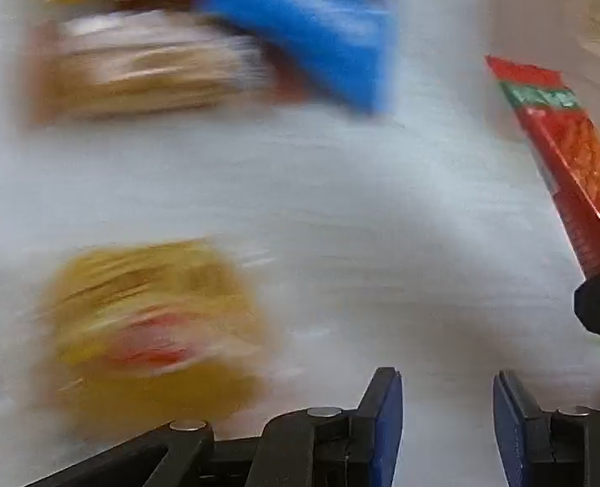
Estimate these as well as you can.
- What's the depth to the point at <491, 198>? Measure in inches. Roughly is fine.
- About 10 in.
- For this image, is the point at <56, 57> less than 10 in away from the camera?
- Yes.
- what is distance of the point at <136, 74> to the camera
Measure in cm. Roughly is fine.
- About 21 cm.
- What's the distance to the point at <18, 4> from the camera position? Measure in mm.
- About 232 mm.
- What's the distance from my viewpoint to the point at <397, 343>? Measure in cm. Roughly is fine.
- About 22 cm.
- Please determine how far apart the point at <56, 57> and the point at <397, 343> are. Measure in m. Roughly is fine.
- About 0.16 m.
